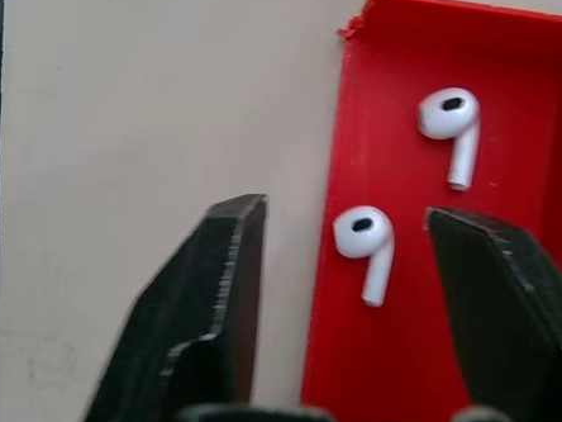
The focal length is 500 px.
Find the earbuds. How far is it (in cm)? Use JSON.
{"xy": [366, 243], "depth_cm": 14.4}
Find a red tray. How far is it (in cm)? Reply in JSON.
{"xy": [352, 110], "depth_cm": 14.8}
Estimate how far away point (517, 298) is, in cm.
6.8
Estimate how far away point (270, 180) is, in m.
0.15
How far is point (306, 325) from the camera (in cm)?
14.6
